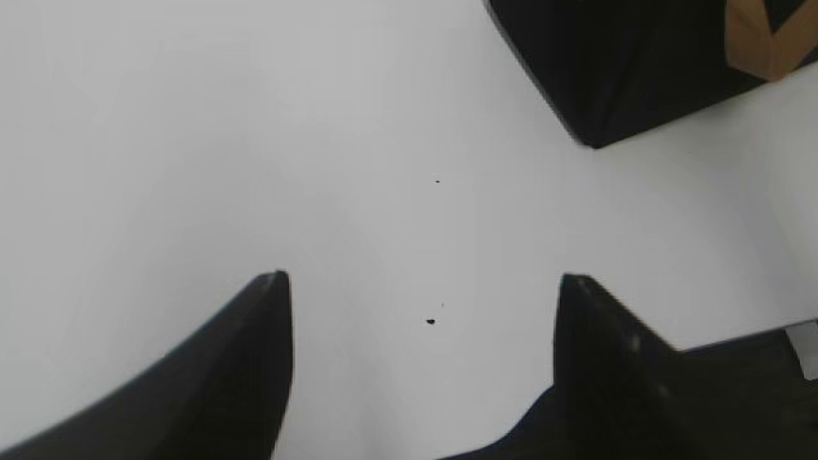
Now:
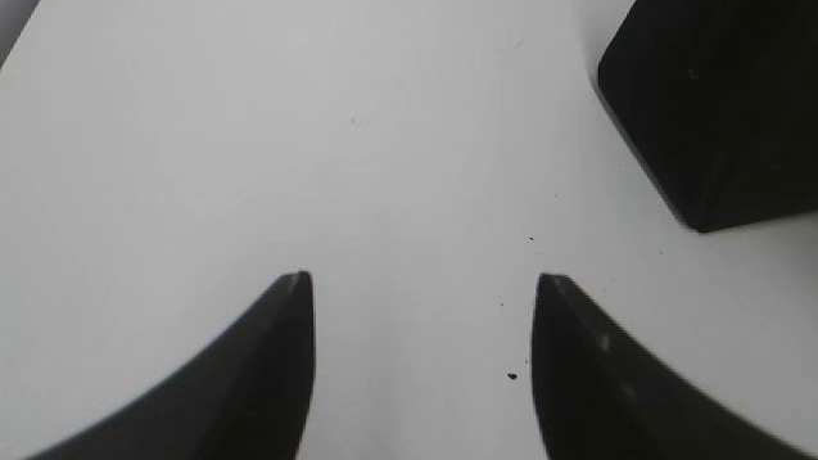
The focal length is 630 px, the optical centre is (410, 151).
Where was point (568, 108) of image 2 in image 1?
[462, 33]
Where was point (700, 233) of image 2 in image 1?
[595, 149]
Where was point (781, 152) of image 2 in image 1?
[664, 68]
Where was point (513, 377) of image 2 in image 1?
[431, 322]
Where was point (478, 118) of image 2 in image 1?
[372, 57]
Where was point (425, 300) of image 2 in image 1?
[341, 261]
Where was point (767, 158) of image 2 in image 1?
[651, 76]
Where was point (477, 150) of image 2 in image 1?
[374, 93]
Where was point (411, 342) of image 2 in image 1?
[332, 306]
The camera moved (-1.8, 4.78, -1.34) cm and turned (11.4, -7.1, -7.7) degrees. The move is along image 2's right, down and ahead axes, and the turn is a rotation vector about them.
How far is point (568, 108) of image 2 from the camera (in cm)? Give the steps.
Match in image 1: (462, 33)
Lens distortion: small
Corrected for the turn = (462, 33) rotated by (-11.4, 7.1, 7.7) degrees = (547, 172)
Parallax in y = 172 - 108 = 64 px
Pixels from centre = 172 - 151 = 21 px
Depth = (focal length · move down - pixels from centre · move ahead) / parallax = (630 · 4.78 - 21 · (-1.34)) / 64 = (3011.4 - (-28.14)) / 64 = 3039.54 / 64 = 47.5 cm
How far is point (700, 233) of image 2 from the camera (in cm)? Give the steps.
Match in image 1: (595, 149)
Lens distortion: small
Corrected for the turn = (595, 149) rotated by (-11.4, 7.1, 7.7) degrees = (679, 311)
Parallax in y = 311 - 233 = 78 px
Pixels from centre = 311 - 151 = 160 px
Depth = (focal length · move down - pixels from centre · move ahead) / parallax = (630 · 4.78 - 160 · (-1.34)) / 78 = (3011.4 - (-214.4)) / 78 = 3225.8 / 78 = 41.4 cm
